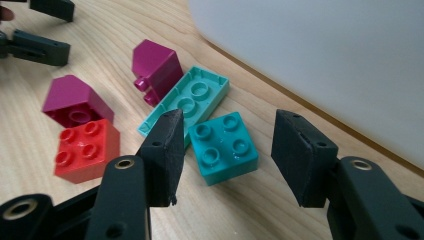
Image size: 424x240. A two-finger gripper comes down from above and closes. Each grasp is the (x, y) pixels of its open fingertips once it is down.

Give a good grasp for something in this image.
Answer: [[181, 167], [266, 136]]

